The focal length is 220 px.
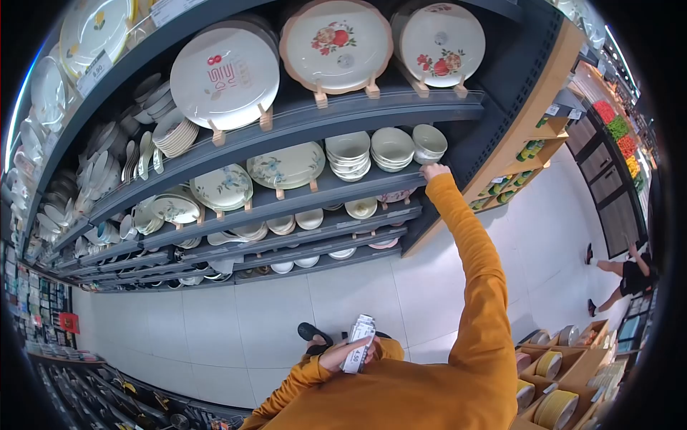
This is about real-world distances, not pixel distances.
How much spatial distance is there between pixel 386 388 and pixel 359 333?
0.172 m

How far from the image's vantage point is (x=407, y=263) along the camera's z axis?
151.2 cm

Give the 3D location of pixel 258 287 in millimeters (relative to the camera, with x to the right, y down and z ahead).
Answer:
(-530, 493, 1482)

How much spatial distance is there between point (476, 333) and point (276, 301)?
144.2cm

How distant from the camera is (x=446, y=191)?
1.632 ft

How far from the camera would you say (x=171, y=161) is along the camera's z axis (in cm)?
36.0

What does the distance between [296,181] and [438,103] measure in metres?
0.445

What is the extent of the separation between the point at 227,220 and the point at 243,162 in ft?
0.762

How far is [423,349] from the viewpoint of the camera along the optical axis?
4.165ft

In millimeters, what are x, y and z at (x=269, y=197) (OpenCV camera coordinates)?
(-190, -68, 661)

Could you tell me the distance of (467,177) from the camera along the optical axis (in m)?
0.549

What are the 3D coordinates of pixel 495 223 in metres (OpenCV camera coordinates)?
(1.480, 0.038, 1.579)

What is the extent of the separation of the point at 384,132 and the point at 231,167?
1.486ft

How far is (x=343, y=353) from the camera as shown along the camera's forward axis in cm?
39.5

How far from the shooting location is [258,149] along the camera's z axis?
40.2 cm

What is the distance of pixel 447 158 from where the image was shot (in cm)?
62.2

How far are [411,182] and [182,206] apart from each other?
0.794 meters

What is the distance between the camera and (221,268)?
1158 mm
